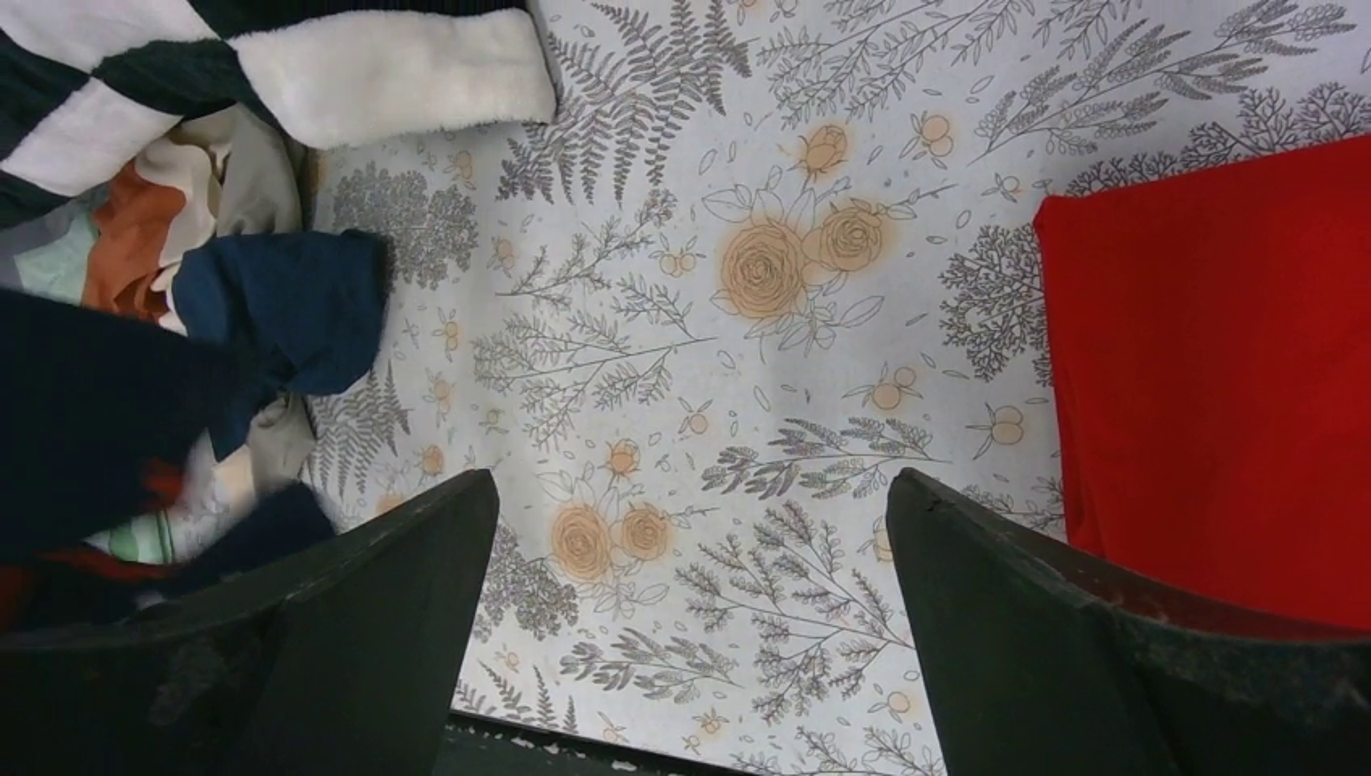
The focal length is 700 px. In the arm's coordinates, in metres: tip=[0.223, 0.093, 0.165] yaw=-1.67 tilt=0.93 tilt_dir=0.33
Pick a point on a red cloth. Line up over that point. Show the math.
Red cloth: at (1206, 265)
Going straight down, the gripper lands at: (883, 419)
Gap right in the picture: about 0.106 m
Gap up in the picture: about 0.053 m
Picture right, in the arm's axes = (cos(yaw), sin(yaw)) = (cos(-1.67), sin(-1.67)) = (-0.099, -0.995)
Picture up, in the arm's axes = (-sin(yaw), cos(yaw)) = (0.995, -0.099)
Move = gap right * picture right + gap up * picture up = 0.106 * (-0.099, -0.995) + 0.053 * (0.995, -0.099) = (0.042, -0.111) m
Target = tip + move = (0.223, 0.093) + (0.042, -0.111) = (0.265, -0.018) m
Distance to move = sqrt(0.042^2 + (-0.111)^2) = 0.119 m
Already lined up (within 0.02 m)? 0.119 >= 0.02, so no
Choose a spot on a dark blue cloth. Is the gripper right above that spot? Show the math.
Dark blue cloth: at (278, 295)
Going straight down, the gripper lands at: (883, 419)
Gap right in the picture: about -0.371 m
Gap up in the picture: about 0.068 m
Picture right, in the arm's axes = (cos(yaw), sin(yaw)) = (cos(-1.67), sin(-1.67)) = (-0.099, -0.995)
Picture up, in the arm's axes = (-sin(yaw), cos(yaw)) = (0.995, -0.099)
Move = gap right * picture right + gap up * picture up = -0.371 * (-0.099, -0.995) + 0.068 * (0.995, -0.099) = (0.104, 0.362) m
Target = tip + move = (0.223, 0.093) + (0.104, 0.362) = (0.327, 0.455) m
Distance to move = sqrt(0.104^2 + 0.362^2) = 0.377 m
Lined up (within 0.02 m)? 0.377 >= 0.02, so no
